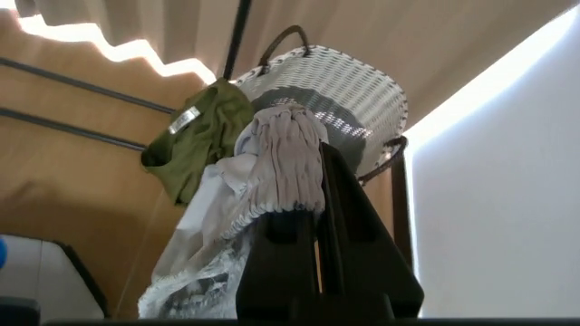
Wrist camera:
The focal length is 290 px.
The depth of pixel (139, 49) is 0.958 m.
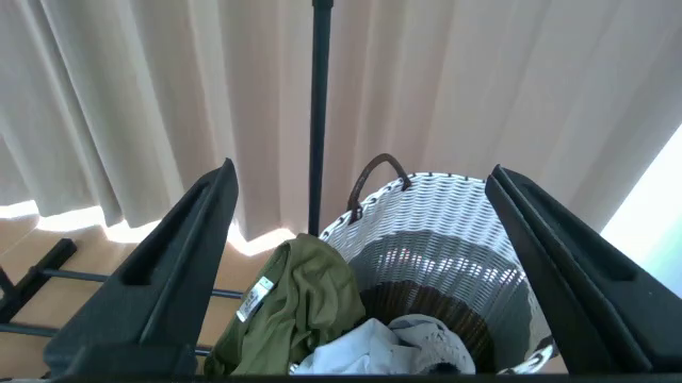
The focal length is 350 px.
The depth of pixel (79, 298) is 0.823 m.
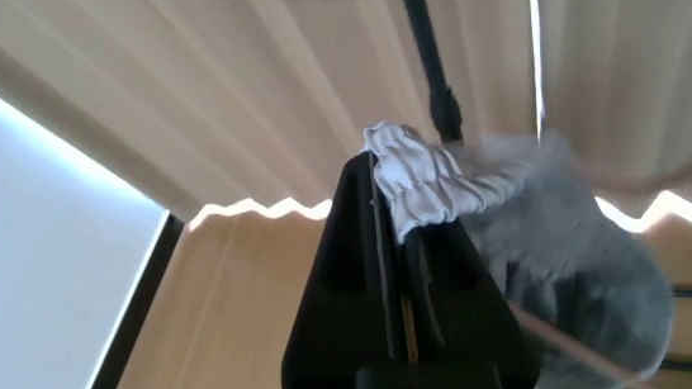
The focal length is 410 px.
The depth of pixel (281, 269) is 1.455 m.
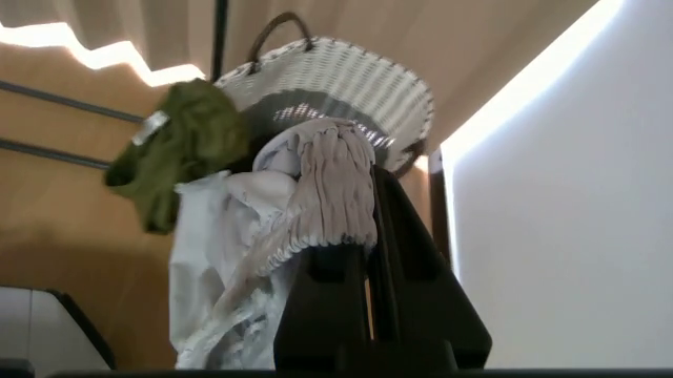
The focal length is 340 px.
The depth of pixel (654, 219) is 0.558 m.
